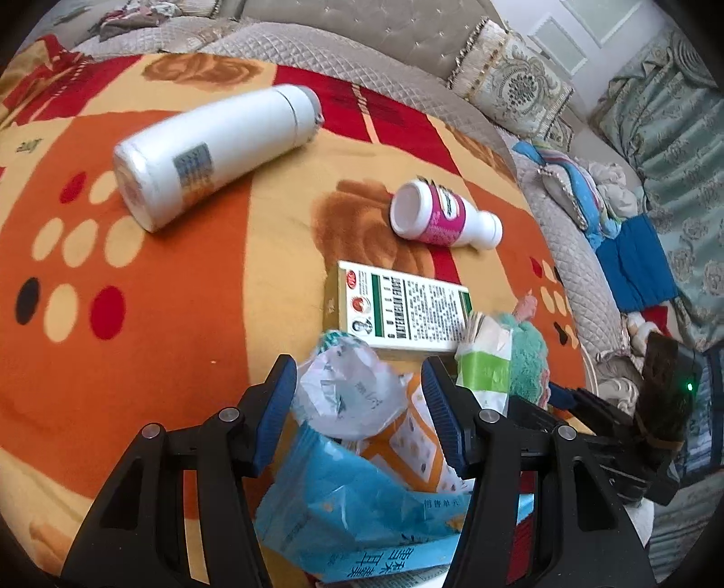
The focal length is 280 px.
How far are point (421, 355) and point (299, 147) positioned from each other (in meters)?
0.21

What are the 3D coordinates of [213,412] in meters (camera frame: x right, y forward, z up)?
(-0.076, 0.123, -0.061)

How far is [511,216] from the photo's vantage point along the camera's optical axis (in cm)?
35.7

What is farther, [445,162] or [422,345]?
[445,162]

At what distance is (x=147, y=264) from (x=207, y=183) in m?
0.06

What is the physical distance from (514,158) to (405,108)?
1.08m

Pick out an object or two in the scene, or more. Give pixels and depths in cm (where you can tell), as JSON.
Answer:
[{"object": "blue wrapper", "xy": [358, 511]}, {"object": "white flask", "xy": [213, 149], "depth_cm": 13.4}, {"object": "blanket", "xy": [181, 317], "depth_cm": 13.6}, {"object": "crumpled wrapper", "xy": [349, 394], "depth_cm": 11.2}]

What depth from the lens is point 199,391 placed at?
0.409 ft

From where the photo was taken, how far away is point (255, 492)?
112 millimetres

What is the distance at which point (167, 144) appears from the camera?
4.36 inches

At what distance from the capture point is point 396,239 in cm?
22.9

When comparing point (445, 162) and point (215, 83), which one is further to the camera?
point (445, 162)

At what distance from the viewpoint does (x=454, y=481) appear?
0.12 m

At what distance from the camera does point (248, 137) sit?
15.3cm

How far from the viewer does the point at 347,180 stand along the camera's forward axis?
238 mm

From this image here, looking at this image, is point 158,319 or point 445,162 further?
point 445,162

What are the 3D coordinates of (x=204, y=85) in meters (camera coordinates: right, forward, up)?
(-0.191, 0.232, 0.262)

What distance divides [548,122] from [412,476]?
1.82 metres
